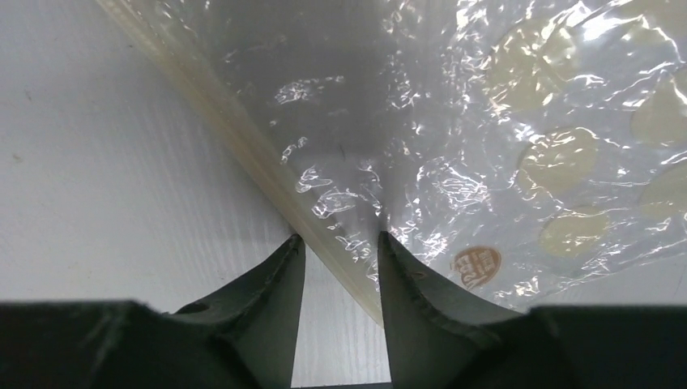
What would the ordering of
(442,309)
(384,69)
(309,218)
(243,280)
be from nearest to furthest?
(442,309), (243,280), (384,69), (309,218)

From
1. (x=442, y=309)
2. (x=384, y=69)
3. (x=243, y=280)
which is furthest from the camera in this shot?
(x=384, y=69)

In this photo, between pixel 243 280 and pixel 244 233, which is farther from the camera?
pixel 244 233

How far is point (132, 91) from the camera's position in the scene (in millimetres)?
114

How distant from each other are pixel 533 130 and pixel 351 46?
7.2 centimetres

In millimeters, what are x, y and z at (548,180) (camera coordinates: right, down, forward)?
(83, -6, 137)

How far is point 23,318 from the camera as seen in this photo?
3.3 centimetres

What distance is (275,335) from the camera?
84 mm

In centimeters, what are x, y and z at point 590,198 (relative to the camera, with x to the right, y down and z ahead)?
(10.5, 0.1, 14.3)

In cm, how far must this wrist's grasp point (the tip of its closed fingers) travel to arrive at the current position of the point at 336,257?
1.4

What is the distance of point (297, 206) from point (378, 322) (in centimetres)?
8.6

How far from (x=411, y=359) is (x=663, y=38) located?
0.413 ft

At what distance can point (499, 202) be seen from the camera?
14.2cm

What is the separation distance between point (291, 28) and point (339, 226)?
0.078m

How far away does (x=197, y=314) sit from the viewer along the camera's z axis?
0.066 m

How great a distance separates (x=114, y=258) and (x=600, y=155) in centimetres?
20.5

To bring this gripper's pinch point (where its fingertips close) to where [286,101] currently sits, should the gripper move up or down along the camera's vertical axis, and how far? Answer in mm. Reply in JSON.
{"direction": "up", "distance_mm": 49}

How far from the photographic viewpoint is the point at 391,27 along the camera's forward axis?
10.5 cm

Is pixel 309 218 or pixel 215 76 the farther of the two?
pixel 309 218

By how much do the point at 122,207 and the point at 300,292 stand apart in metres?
0.078

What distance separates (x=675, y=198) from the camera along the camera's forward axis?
5.62 inches

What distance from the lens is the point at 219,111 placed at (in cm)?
11.8

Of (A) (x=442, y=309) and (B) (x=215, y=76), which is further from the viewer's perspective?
(B) (x=215, y=76)

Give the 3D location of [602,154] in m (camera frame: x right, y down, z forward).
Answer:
(0.101, -0.015, 0.131)

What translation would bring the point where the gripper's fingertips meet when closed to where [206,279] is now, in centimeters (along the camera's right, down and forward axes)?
(-6.0, 2.1, 1.3)

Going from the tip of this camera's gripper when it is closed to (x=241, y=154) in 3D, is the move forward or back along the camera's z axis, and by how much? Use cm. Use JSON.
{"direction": "back", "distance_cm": 2.2}

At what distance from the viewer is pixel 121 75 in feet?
0.363
